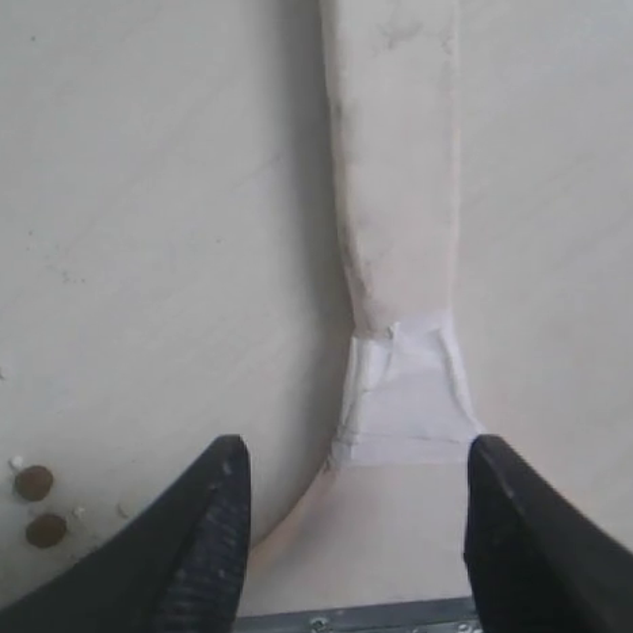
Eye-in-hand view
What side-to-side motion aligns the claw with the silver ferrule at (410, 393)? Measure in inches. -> 0.4 inches to the right or so.
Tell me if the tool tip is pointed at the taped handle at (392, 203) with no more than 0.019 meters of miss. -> No
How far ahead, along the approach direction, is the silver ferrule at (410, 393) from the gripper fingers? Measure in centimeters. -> 2.7 centimeters from the fingertips.
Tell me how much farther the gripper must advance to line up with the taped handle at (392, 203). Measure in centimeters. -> I'd say 3.2 centimeters.
